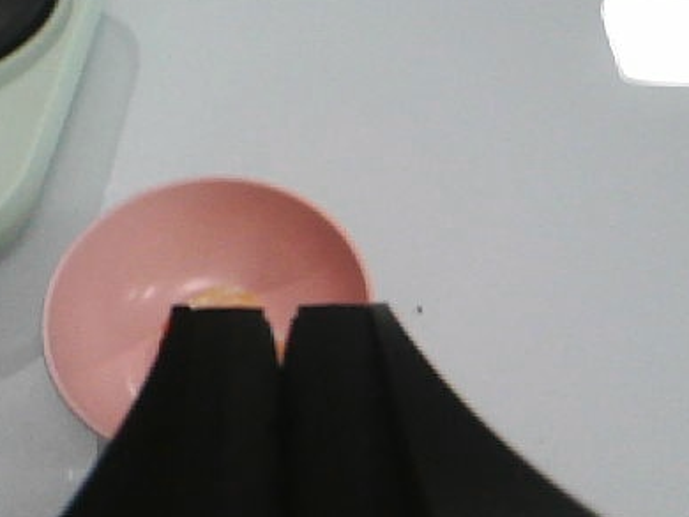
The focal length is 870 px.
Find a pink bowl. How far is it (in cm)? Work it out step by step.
Location: (186, 237)
Endpoints: (46, 356), (321, 213)
Size in pixels = sqrt((321 - 46)**2 + (356 - 213)**2) = 310 px
Real size ~ 13.1 cm
Depth = focal length * real size / size in pixels = 870 * 13.1 / 310 = 36.8 cm
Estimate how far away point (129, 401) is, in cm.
37.3
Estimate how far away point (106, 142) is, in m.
0.496
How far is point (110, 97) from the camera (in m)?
0.520
